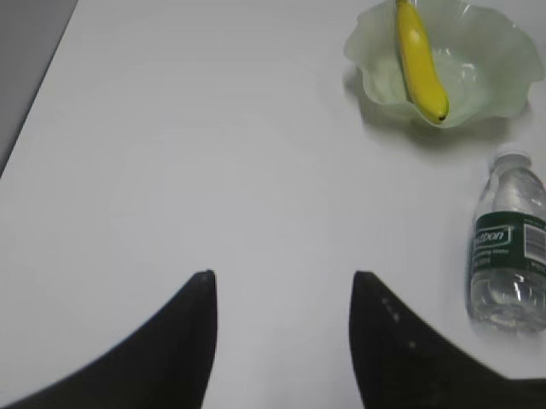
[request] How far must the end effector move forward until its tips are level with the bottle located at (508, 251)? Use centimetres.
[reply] Roughly 18.6 centimetres.
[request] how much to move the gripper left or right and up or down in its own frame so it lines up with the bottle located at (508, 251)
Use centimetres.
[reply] 17.6 centimetres right and 8.4 centimetres down.
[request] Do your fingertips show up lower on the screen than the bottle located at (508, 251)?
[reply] Yes.
